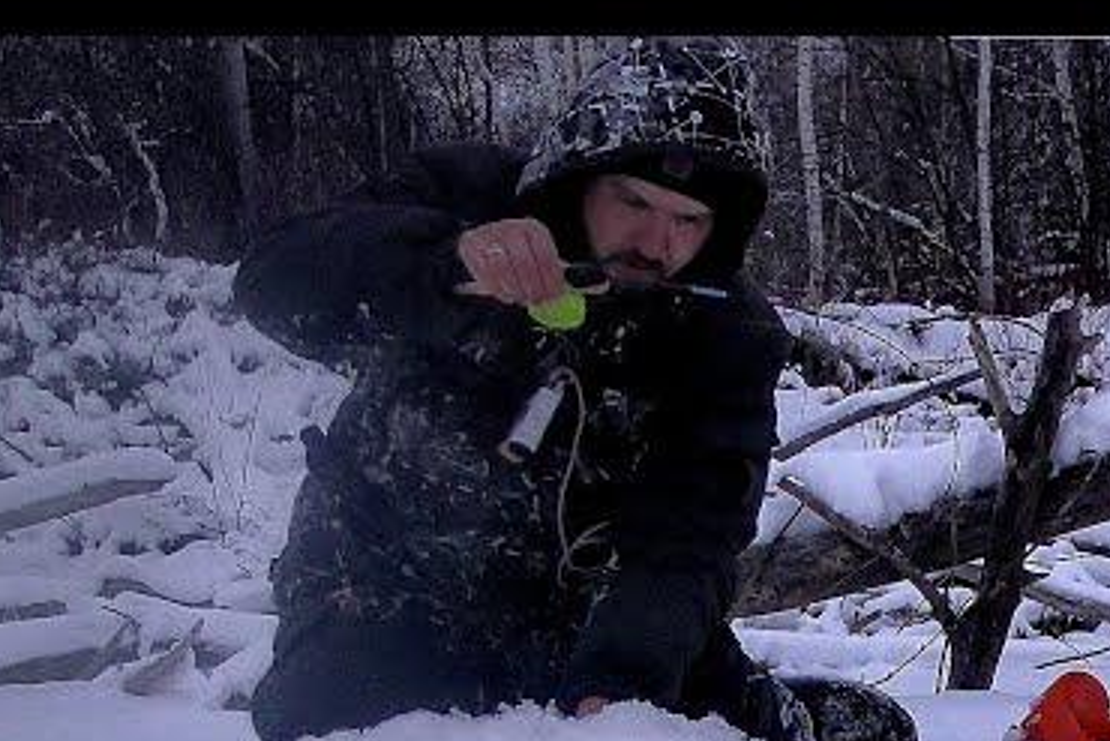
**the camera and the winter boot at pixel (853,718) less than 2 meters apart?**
no

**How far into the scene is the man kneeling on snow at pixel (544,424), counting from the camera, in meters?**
4.186

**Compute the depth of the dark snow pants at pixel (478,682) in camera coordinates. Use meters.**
4.281

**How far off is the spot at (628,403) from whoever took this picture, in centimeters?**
428.8

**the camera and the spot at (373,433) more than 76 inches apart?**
yes

